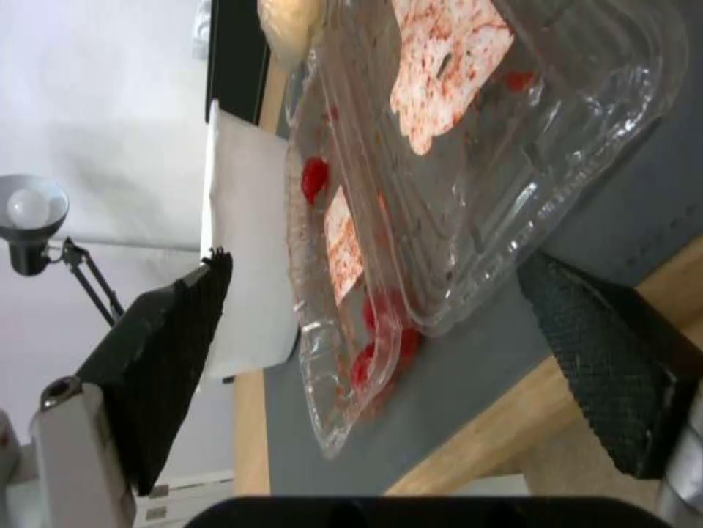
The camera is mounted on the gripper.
Prompt: Can you tell how far the spot at (170, 367) is from the camera? Answer in cm.
Response: About 8.5 centimetres

Prompt: Estimate the real-world distance between the tray at pixel (469, 146) and the spot at (363, 123). Answer in cm.
Response: About 8.9 centimetres

Prompt: depth from camera for the tray at pixel (469, 146)
Answer in cm.
Response: About 13.4 centimetres

Prompt: If I drew a straight line from the spot at (64, 358) to the spot at (170, 367), how long would it be? Answer in cm.
Response: About 111.3 centimetres

